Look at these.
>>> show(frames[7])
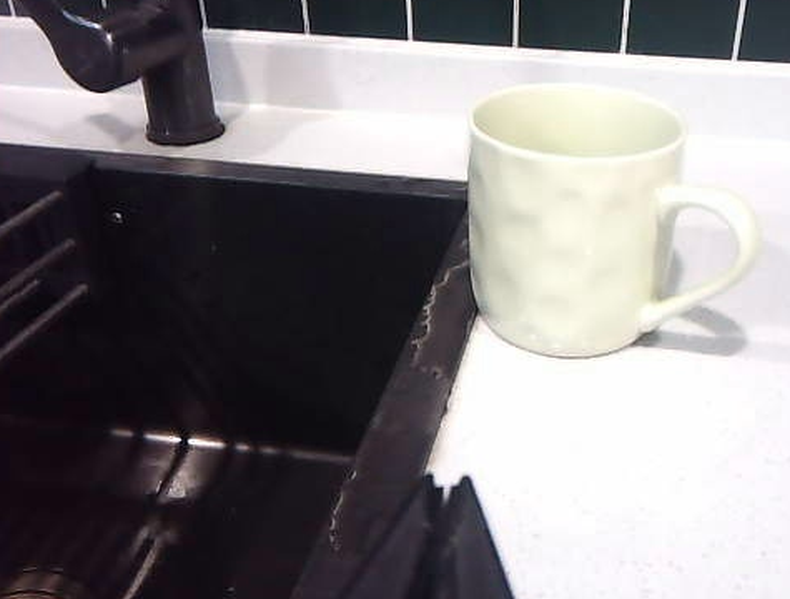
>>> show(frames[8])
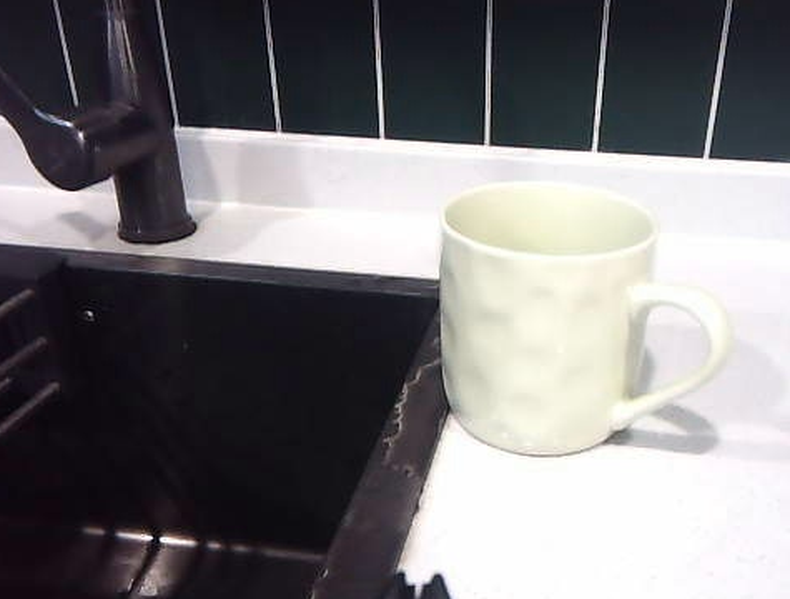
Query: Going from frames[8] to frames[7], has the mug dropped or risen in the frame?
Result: risen
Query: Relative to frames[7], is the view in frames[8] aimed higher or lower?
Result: higher
